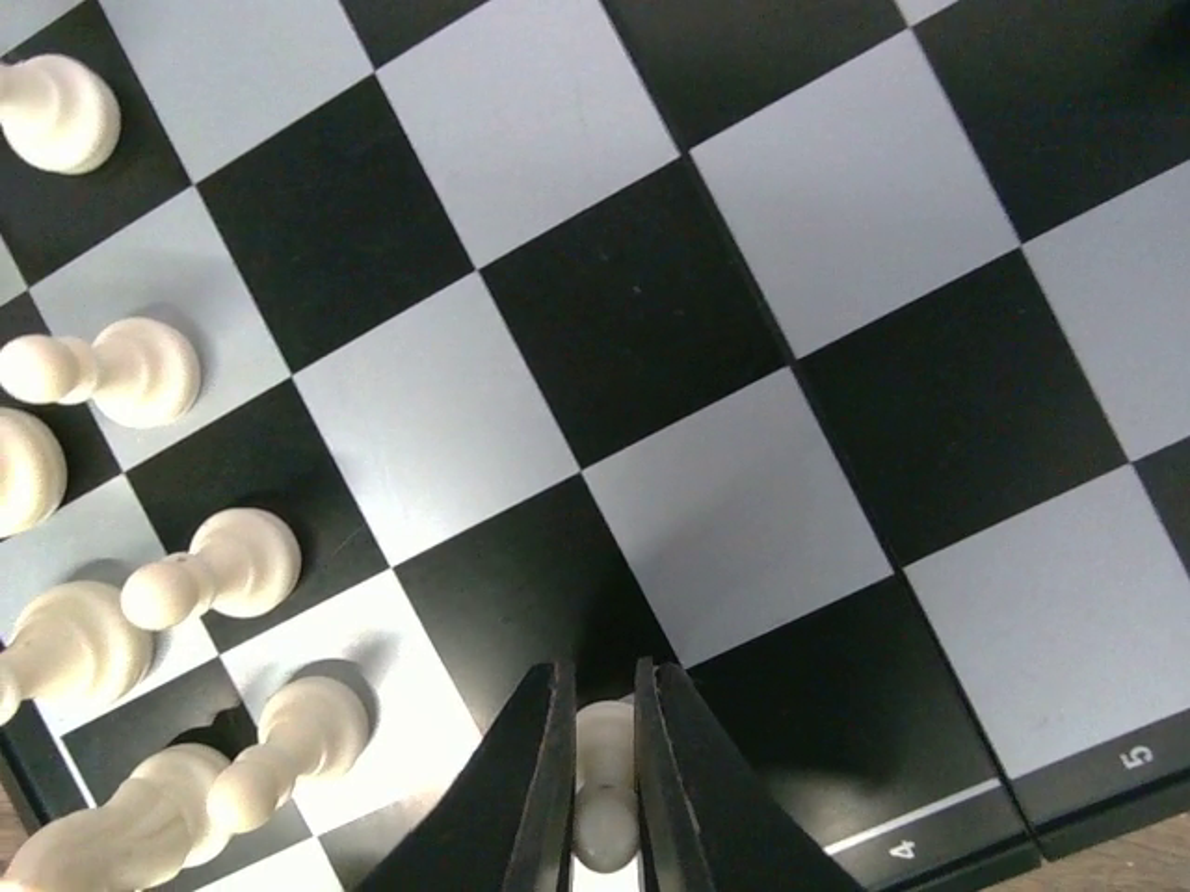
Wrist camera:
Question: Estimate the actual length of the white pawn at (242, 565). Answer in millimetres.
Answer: 23 mm

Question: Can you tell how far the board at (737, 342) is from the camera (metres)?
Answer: 0.10 m

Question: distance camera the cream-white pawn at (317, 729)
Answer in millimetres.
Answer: 101 mm

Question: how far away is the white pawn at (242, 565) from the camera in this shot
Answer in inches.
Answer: 4 in

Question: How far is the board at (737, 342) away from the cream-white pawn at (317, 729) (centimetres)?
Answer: 8 cm

